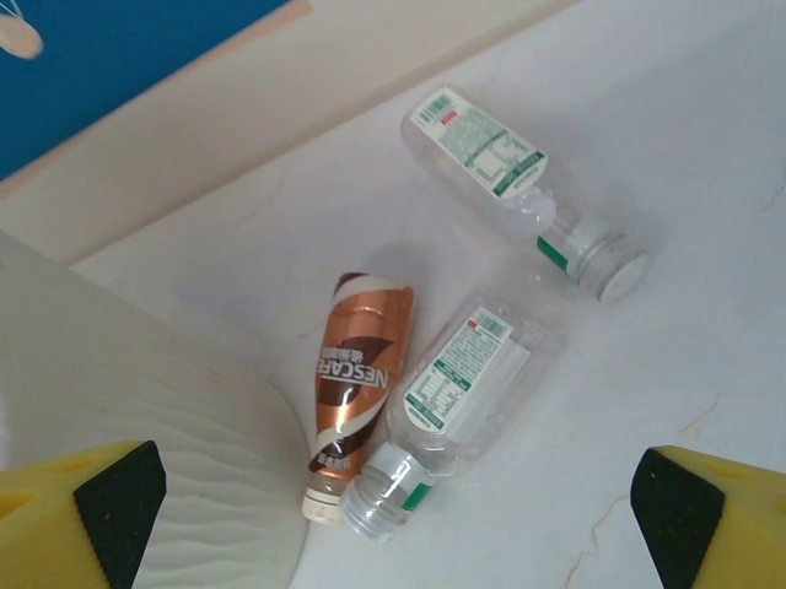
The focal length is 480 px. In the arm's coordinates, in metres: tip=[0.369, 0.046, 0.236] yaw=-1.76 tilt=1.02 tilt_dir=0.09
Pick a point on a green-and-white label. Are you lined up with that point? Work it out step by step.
Green-and-white label: pixel (500, 160)
Where the gripper would land if lowered vertically: (555, 523)
Error right in the image ≈ 0.005 m (measured parallel to the ground, though from here the point appears left of the landing spot)
Error up in the image ≈ 0.215 m
Image right, in the arm's axes = (cos(yaw), sin(yaw)) = (cos(-1.76), sin(-1.76)) = (-0.188, -0.982)
Image up, in the arm's axes = (-sin(yaw), cos(yaw)) = (0.982, -0.188)
Move = error right × image right + error up × image up = 0.005 × (-0.188, -0.982) + 0.215 × (0.982, -0.188) = (0.210, -0.045) m
Goal = tip + move = (0.369, 0.046) + (0.210, -0.045) = (0.579, 0.001) m
Length of the move = √(0.210² + (-0.045)²) = 0.215 m
Lined up (within 0.02 m)? 0.215 ≥ 0.02, so no
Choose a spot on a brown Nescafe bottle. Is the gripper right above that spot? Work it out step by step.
Brown Nescafe bottle: pixel (366, 331)
Where the gripper would land if lowered vertically: (555, 523)
Error right in the image ≈ -0.097 m
Error up in the image ≈ 0.114 m
Image right, in the arm's axes = (cos(yaw), sin(yaw)) = (cos(-1.76), sin(-1.76)) = (-0.188, -0.982)
Image up, in the arm's axes = (-sin(yaw), cos(yaw)) = (0.982, -0.188)
Move = error right × image right + error up × image up = -0.097 × (-0.188, -0.982) + 0.114 × (0.982, -0.188) = (0.130, 0.074) m
Goal = tip + move = (0.369, 0.046) + (0.130, 0.074) = (0.499, 0.120) m
Length of the move = √(0.130² + 0.074²) = 0.150 m
Lined up (within 0.02 m)? 0.150 ≥ 0.02, so no
